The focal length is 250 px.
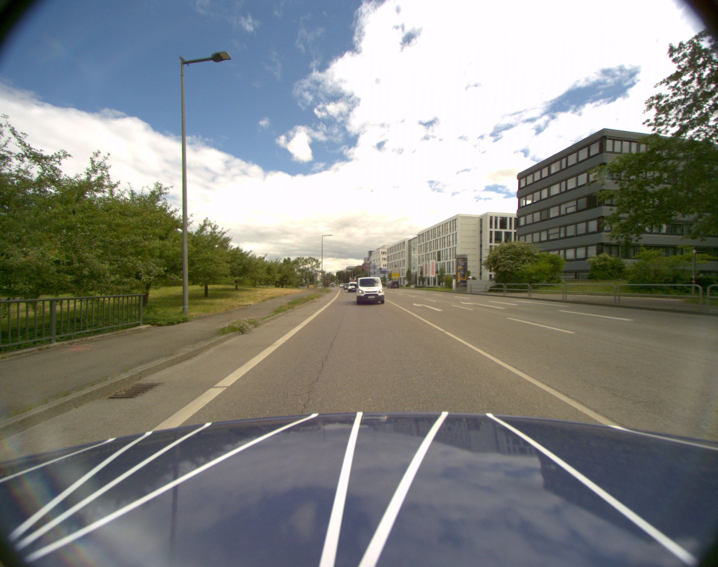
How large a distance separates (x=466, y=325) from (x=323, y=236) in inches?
1542

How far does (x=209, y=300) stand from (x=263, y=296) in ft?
18.3

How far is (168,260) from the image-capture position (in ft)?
46.9

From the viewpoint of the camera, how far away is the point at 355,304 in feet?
66.3

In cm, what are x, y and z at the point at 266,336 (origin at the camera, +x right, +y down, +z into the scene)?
(-307, 164, 820)

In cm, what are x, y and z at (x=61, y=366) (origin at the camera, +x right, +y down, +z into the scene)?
(-576, 155, 486)

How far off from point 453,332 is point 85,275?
10.6m

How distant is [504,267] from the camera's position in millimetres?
26574

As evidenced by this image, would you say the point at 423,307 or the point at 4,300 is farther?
the point at 423,307

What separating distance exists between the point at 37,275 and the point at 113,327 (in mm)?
2363

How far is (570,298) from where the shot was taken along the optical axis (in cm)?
1765

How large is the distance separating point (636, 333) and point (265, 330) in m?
11.6

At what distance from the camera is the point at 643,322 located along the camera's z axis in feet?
28.9

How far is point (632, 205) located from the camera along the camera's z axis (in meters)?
12.9

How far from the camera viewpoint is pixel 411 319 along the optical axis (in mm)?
10973

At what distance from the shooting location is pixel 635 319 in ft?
30.7

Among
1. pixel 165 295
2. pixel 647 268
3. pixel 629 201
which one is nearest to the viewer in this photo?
pixel 629 201

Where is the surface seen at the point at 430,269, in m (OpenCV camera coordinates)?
(16.58, -3.92, 59.26)

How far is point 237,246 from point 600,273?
37604mm

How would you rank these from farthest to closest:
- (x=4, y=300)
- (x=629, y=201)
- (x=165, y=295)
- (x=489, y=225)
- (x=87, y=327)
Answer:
1. (x=489, y=225)
2. (x=165, y=295)
3. (x=629, y=201)
4. (x=87, y=327)
5. (x=4, y=300)

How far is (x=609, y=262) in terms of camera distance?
27.6 m

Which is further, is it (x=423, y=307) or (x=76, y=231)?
(x=423, y=307)

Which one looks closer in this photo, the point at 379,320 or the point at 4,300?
the point at 4,300
